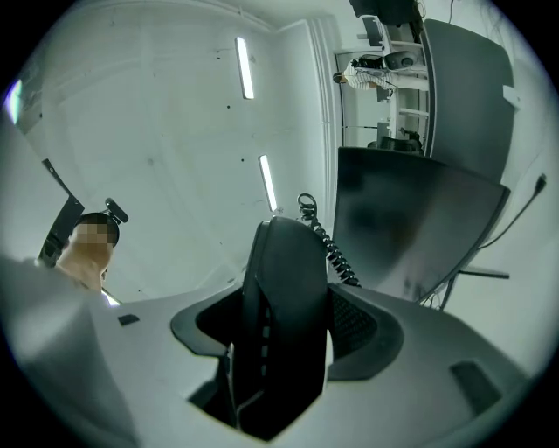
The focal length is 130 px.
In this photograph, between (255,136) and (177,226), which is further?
(255,136)

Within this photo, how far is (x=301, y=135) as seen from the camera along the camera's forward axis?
2.804m

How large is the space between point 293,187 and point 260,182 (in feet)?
4.393

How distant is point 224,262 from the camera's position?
2.723 m

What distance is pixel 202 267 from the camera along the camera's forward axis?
2315 millimetres

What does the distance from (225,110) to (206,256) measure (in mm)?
2771

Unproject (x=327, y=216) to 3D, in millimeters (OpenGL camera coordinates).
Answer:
(1294, 147, -3584)

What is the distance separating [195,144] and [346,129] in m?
3.076

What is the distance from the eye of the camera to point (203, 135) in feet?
5.688

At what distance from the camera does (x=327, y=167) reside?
2.776 m

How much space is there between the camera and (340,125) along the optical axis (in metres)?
2.395

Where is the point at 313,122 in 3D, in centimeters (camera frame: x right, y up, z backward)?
(69.2, 220.9, -247.5)

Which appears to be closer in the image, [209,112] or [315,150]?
[209,112]

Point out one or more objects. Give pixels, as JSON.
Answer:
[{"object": "black plastic telephone handset", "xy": [284, 262]}]

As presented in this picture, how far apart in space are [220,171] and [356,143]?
3.000 meters

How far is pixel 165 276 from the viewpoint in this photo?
5.610 ft

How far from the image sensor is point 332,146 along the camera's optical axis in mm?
2550

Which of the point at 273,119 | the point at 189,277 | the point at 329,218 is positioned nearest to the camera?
the point at 189,277
